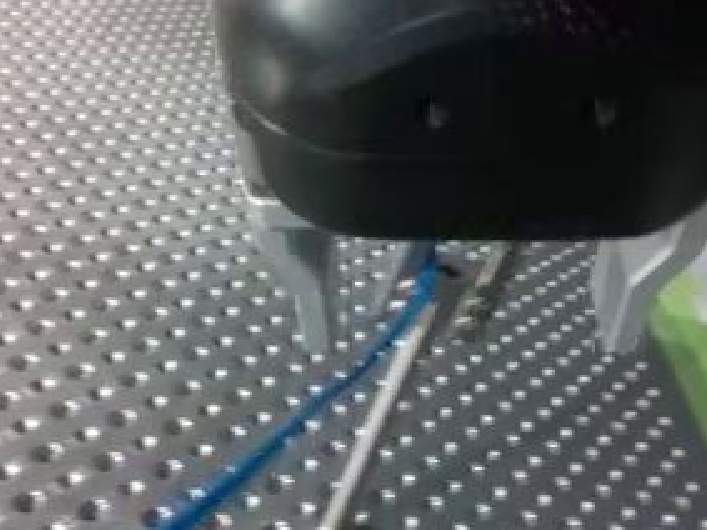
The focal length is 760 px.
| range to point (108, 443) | 10.9 inches |
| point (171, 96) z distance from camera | 19.5 inches |
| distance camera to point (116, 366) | 12.1 inches |
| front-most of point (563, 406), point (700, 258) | point (563, 406) |
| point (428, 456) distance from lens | 12.2 inches |
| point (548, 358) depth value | 15.1 inches |
